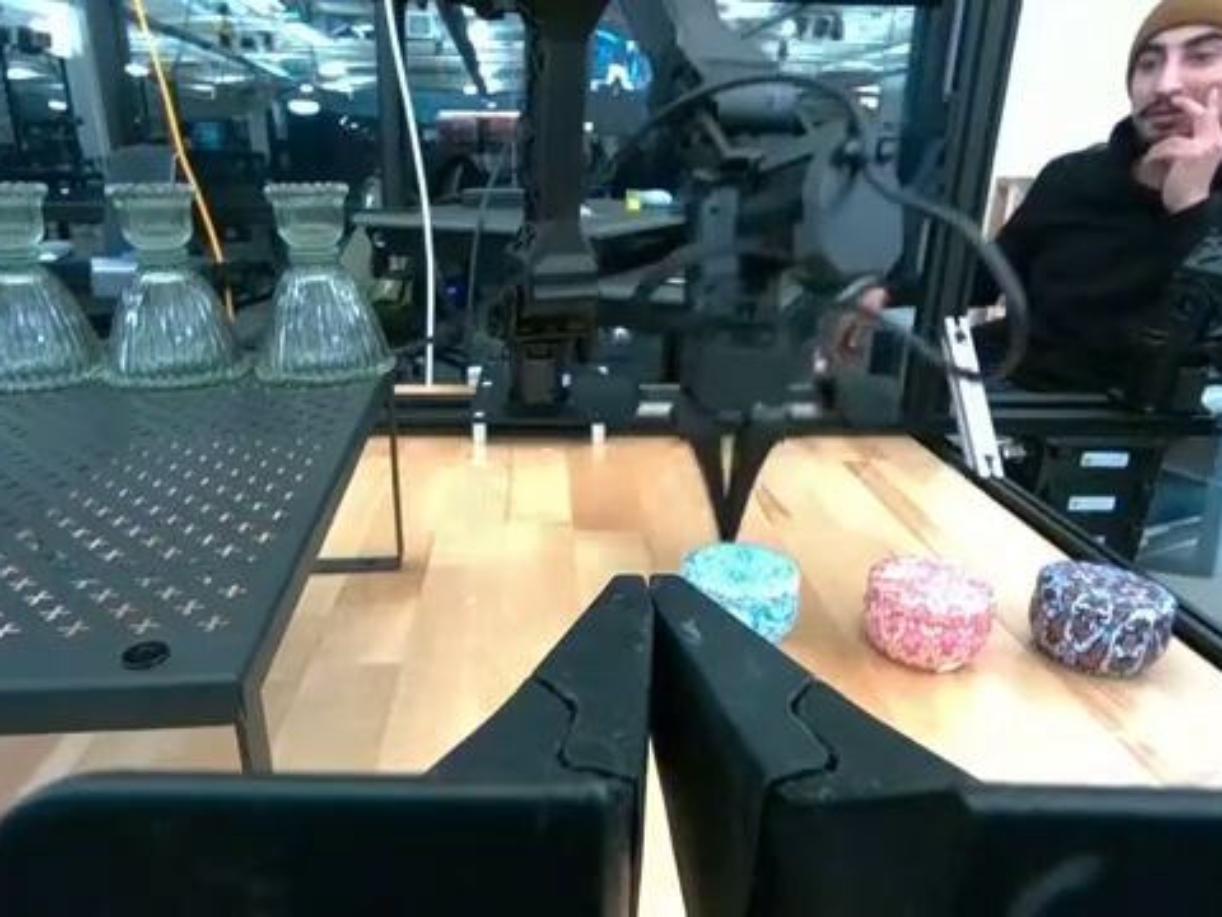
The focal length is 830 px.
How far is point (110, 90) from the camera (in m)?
3.13
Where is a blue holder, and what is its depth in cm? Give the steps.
Location: (742, 574)
Opposite edges: (709, 548), (797, 613)
Size in the image = √((797 - 709)² + (613 - 548)²) = 109 px
True size ≈ 5.8 cm
Depth = focal length · true size / size in the image = 830 · 5.8 / 109 = 44.2 cm
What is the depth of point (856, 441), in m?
0.76
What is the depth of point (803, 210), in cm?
42.2
